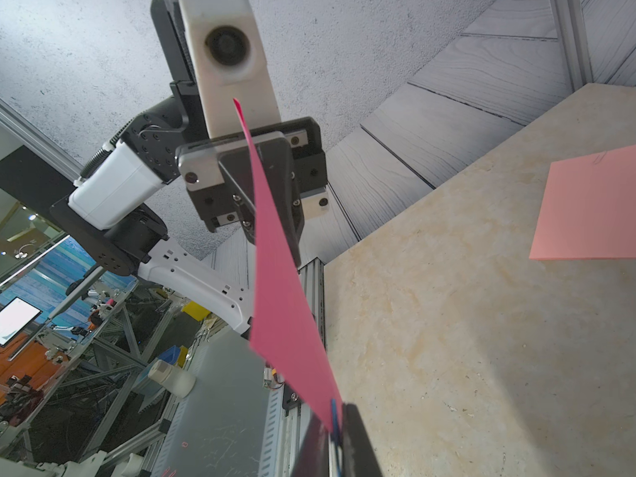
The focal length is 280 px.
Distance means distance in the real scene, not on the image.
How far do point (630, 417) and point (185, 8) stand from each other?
421 millimetres

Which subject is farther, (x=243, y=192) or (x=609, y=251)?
(x=609, y=251)

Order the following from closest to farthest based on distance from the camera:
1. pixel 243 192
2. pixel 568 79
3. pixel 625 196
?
pixel 243 192
pixel 625 196
pixel 568 79

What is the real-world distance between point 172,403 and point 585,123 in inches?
45.02

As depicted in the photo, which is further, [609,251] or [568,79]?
[568,79]

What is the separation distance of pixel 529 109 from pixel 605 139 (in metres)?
0.200

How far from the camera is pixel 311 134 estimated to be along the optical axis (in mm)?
206

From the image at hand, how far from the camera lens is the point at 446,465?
0.951 feet

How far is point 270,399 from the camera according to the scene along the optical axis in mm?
542

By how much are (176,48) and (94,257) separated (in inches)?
12.72

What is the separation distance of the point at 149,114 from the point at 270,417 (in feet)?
1.592

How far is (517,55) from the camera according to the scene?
1.815 feet

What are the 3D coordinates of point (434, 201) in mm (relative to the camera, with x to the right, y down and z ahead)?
(265, -75, 615)

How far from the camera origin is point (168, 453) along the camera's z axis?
2.177 ft

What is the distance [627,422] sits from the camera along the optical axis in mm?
222

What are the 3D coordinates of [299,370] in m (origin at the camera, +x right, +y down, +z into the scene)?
(-0.005, 0.034, 0.076)

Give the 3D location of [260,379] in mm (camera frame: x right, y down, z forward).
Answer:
(-125, 291, 613)

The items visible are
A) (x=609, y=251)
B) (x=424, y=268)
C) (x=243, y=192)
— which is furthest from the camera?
(x=424, y=268)

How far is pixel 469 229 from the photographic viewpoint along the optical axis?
49.1 cm

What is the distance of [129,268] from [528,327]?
0.546 m

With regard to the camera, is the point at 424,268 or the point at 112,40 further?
the point at 112,40

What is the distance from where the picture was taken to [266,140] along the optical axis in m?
0.179

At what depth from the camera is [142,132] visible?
285 millimetres
